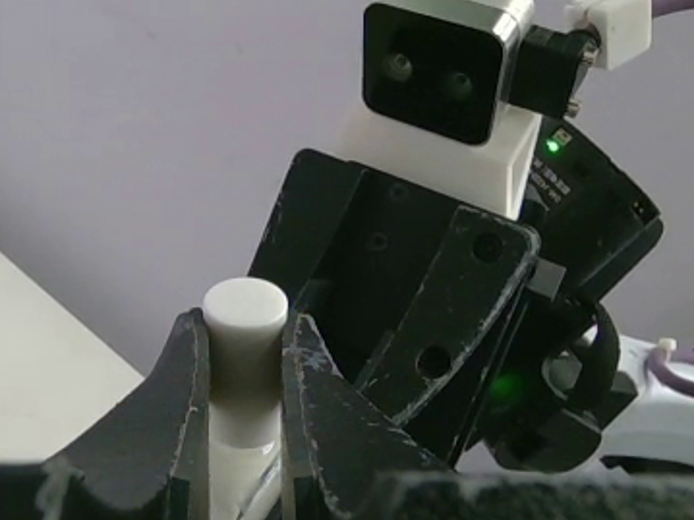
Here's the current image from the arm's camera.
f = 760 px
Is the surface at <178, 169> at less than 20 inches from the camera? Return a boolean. False
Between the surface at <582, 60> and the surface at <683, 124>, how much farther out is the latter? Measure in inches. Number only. 19.7
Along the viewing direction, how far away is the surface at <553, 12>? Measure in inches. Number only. 27.8
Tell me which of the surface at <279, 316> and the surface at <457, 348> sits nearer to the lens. surface at <279, 316>
